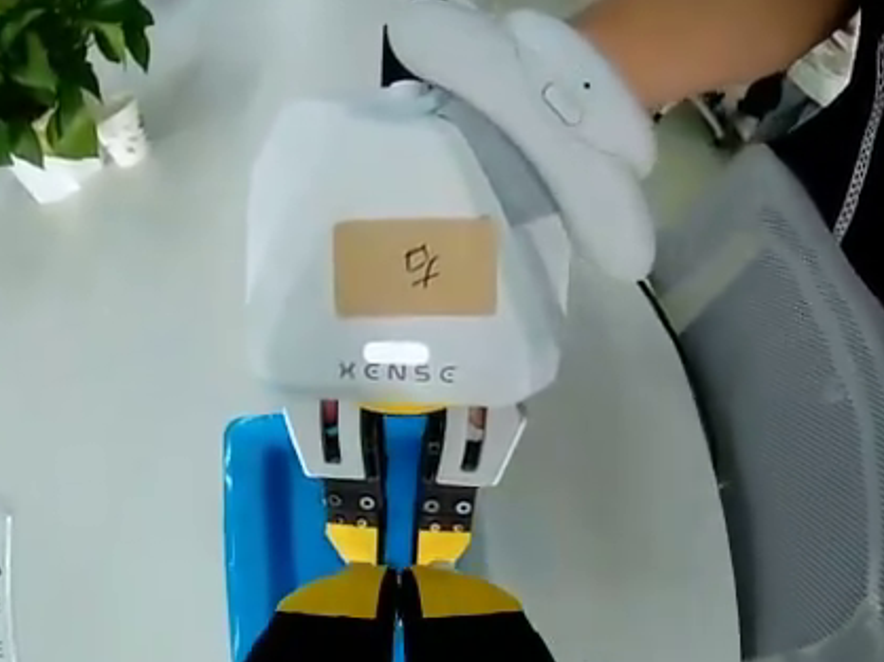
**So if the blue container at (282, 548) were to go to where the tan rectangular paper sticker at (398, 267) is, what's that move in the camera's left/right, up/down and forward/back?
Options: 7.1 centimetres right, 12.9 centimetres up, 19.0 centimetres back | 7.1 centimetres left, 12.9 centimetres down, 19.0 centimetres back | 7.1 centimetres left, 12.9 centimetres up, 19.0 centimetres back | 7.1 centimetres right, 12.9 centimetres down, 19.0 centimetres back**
7.1 centimetres right, 12.9 centimetres up, 19.0 centimetres back

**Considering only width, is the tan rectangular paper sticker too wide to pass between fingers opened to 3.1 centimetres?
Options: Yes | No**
No

